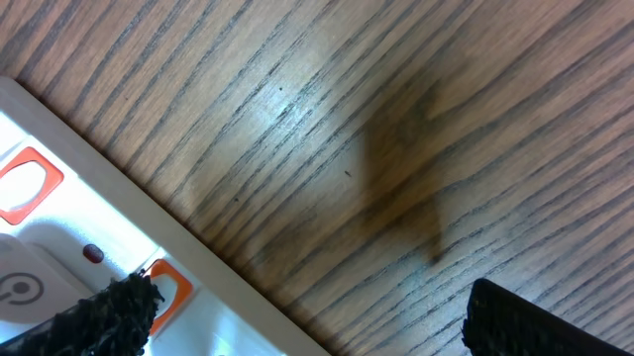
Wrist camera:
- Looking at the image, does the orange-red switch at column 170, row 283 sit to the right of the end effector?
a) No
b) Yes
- a
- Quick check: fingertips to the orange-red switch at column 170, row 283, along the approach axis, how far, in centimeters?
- 0.6 cm
